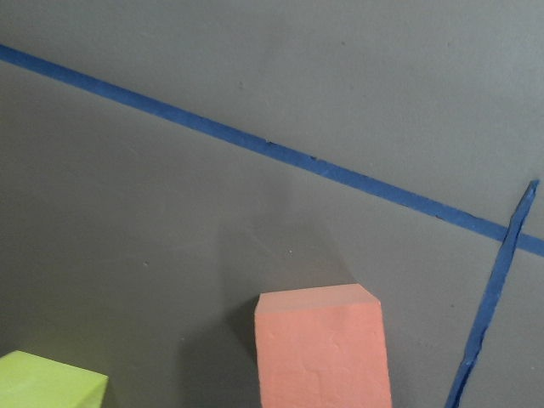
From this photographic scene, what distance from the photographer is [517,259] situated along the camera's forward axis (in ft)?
0.815

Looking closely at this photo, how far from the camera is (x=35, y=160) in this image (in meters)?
0.254

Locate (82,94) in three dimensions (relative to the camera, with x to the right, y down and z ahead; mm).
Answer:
(-123, -72, 255)

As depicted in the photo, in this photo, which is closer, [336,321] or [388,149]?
[336,321]

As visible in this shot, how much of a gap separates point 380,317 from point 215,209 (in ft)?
0.393

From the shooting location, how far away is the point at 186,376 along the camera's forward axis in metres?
0.248

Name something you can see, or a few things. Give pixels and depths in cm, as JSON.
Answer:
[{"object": "orange block", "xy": [321, 348], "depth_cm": 18.5}, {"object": "yellow-green block", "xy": [48, 382], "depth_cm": 22.3}]

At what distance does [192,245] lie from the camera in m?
0.251

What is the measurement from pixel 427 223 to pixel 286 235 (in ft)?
0.293

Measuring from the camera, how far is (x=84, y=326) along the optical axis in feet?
0.821

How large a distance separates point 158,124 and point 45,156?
2.99 inches

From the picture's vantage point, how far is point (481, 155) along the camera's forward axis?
25.1 cm

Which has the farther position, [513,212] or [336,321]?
[513,212]

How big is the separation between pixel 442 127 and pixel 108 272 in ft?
0.761

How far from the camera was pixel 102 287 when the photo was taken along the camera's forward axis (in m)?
0.251

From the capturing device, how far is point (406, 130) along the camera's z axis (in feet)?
0.827

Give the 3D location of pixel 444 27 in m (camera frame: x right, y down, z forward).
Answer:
(0.111, -0.115, 0.254)
